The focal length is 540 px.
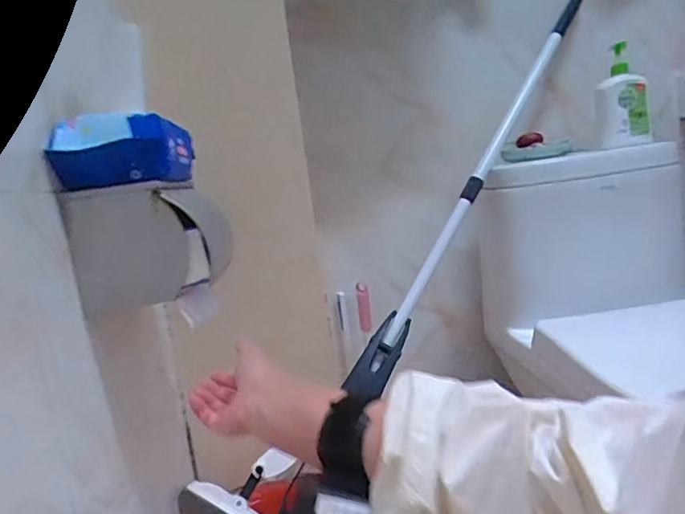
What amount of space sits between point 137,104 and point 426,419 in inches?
18.56

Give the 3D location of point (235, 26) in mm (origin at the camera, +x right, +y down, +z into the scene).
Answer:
(-150, -323, 759)

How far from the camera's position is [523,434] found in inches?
12.21

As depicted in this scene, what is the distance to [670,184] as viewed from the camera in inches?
40.46

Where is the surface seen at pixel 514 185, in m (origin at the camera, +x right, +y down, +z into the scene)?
(0.309, -0.128, 0.971)

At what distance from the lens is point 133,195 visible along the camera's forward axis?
54.5 centimetres

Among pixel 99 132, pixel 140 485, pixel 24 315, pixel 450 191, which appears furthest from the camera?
pixel 450 191

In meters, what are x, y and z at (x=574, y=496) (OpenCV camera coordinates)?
(0.110, 0.113, 0.255)

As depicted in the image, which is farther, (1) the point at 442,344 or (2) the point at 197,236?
(1) the point at 442,344

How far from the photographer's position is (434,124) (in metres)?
1.095

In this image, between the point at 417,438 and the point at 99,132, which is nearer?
the point at 417,438

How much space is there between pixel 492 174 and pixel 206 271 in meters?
0.614

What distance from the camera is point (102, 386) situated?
581 millimetres

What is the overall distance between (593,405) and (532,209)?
0.832 metres

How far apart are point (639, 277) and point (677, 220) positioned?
205 millimetres

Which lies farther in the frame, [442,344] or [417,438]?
[442,344]

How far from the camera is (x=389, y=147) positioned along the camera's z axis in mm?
1142

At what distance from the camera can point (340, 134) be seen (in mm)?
1161

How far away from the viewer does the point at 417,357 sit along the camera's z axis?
129.1 centimetres

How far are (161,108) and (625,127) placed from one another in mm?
786

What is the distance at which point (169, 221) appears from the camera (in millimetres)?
552

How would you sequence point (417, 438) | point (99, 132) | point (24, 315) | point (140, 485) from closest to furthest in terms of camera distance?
1. point (417, 438)
2. point (24, 315)
3. point (99, 132)
4. point (140, 485)

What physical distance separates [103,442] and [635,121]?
98.5cm
